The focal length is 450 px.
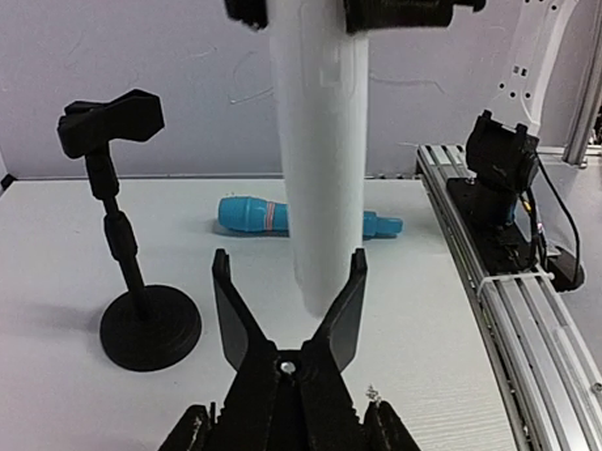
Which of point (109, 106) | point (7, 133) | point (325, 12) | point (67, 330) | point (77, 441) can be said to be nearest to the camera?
point (325, 12)

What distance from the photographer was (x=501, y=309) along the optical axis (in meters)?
0.458

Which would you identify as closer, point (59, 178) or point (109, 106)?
point (109, 106)

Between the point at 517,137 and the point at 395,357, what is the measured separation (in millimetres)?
275

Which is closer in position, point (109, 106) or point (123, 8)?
point (109, 106)

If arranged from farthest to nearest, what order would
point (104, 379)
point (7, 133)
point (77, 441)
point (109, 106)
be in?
point (7, 133) > point (104, 379) > point (77, 441) > point (109, 106)

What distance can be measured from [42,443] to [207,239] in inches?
12.72

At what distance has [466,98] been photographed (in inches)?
26.26

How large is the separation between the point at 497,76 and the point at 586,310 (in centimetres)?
39.4

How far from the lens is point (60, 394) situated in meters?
0.375

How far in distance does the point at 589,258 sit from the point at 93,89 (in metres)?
0.777

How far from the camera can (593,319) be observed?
1.439ft

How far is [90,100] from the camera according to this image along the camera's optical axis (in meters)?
0.642

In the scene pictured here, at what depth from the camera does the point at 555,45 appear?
0.414m

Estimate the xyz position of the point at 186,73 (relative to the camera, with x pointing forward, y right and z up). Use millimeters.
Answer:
(627, -172, 227)

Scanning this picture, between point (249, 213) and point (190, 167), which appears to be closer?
point (249, 213)

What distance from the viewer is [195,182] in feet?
2.226

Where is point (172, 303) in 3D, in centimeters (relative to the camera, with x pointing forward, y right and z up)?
(45.9, -13.7, -8.5)

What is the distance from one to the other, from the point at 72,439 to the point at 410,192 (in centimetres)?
54.6

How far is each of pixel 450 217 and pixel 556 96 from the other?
12.73 inches

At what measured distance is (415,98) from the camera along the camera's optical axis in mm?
665

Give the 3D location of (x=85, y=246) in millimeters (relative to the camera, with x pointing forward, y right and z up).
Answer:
(553, -289, -31)

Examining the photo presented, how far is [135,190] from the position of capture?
2.171 ft
